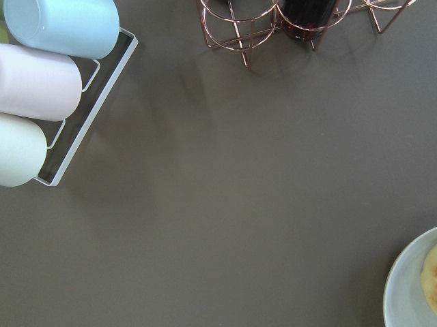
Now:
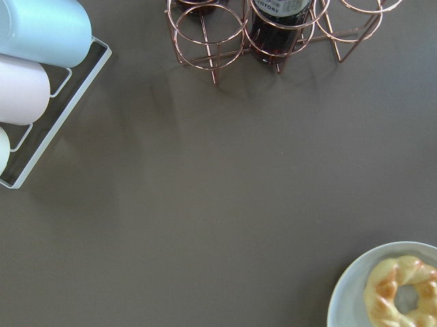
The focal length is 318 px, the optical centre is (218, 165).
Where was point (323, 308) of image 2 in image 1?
[376, 296]
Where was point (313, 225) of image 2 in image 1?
[360, 208]
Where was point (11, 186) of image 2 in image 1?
[49, 183]
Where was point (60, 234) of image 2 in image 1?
[100, 229]
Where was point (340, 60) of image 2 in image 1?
[380, 31]
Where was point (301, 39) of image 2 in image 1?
[336, 11]
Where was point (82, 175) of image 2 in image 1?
[117, 169]
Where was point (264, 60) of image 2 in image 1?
[297, 37]
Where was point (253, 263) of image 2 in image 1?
[298, 251]
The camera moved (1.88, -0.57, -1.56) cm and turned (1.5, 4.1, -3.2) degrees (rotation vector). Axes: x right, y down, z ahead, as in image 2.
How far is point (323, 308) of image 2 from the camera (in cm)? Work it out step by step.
Same point in image 1: (376, 296)
Lens distortion: small
Corrected for the turn = (376, 296) rotated by (-1.5, -4.1, 3.2) degrees = (343, 309)
Shift in x = 343 − 323 = 20 px
Pixels from centre = 343 − 218 = 125 px
Depth = (focal length × move right − pixels from centre × move ahead) / shift = (318 × 1.88 − 125 × (-1.56)) / 20 = (597.84 − (-195)) / 20 = 792.84 / 20 = 39.6 cm
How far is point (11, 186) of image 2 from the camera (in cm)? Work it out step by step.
Same point in image 1: (49, 183)
Lens distortion: small
Corrected for the turn = (49, 183) rotated by (-1.5, -4.1, 3.2) degrees = (17, 182)
Shift in x = 17 − 11 = 6 px, too small to triangulate
Depth by eye ≈ 41.5 cm
